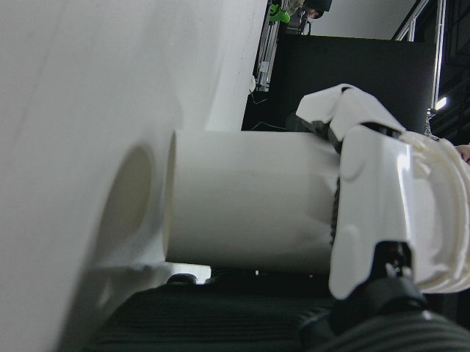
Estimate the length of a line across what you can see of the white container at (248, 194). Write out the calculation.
True size ≈ 4.7 cm
Edges: (244, 268), (256, 132)
Size in the image = √((256 - 244)² + (268 - 132)²) = 137 px
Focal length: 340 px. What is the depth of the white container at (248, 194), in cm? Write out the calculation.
Depth = focal length × true size / size in the image = 340 × 4.7 / 137 = 11.7 cm
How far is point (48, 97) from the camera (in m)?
0.08
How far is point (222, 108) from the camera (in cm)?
31.2
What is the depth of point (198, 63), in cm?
20.1
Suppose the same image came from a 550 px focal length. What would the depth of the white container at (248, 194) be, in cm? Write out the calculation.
Depth = focal length × true size / size in the image = 550 × 4.7 / 137 = 18.9 cm
